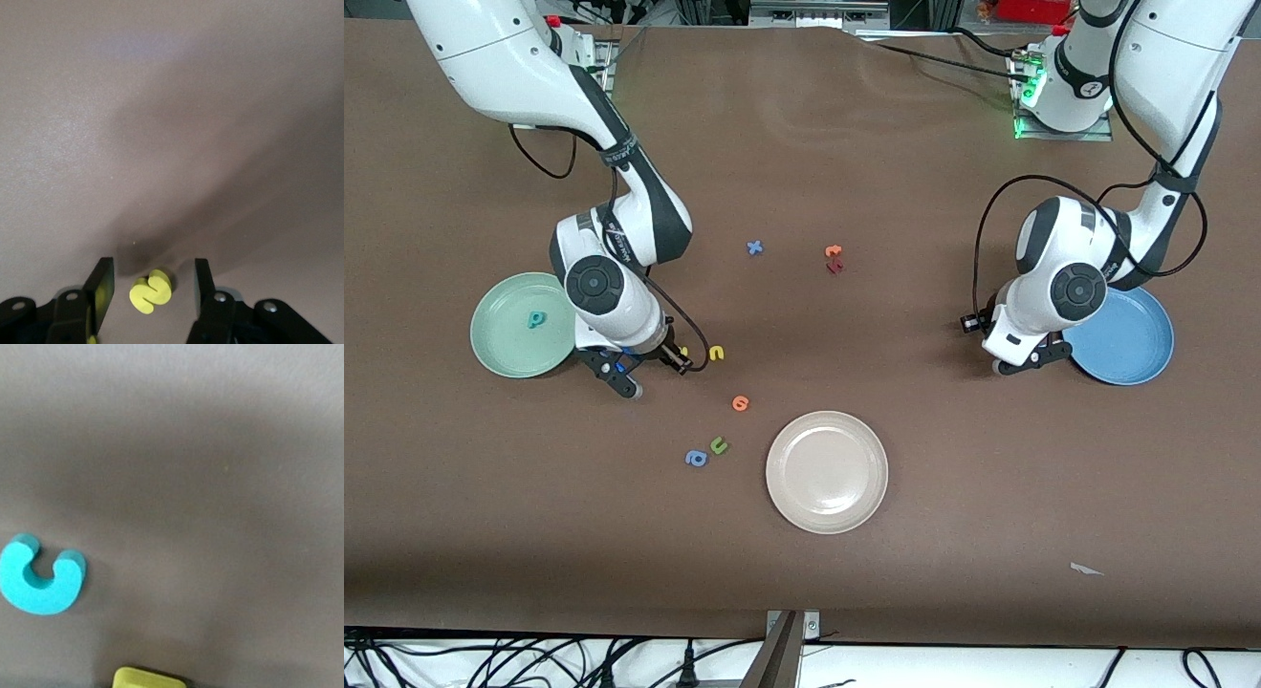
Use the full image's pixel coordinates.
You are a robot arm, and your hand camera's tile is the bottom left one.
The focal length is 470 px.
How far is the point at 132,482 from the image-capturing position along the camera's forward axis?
0.444ft

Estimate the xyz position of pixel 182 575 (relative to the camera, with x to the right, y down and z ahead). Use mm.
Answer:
(3, 18, 144)

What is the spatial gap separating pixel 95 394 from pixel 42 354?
0.056 feet

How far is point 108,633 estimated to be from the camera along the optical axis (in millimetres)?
151

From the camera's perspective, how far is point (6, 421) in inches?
5.15

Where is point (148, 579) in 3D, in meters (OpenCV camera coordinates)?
(-0.007, 0.019, 0.145)

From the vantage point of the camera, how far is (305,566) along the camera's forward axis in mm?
142

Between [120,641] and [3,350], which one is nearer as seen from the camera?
[3,350]

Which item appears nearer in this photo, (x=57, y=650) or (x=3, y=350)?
(x=3, y=350)

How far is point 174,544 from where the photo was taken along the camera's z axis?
0.141 metres

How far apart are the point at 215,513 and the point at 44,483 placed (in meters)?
0.050

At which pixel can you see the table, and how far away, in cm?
[328, 425], 12.9 cm

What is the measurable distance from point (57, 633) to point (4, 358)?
0.084m

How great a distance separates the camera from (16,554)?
13.5 centimetres

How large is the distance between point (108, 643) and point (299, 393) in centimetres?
9.5

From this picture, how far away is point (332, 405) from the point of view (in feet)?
0.417

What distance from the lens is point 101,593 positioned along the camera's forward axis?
14.7 cm

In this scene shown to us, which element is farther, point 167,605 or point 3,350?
point 167,605
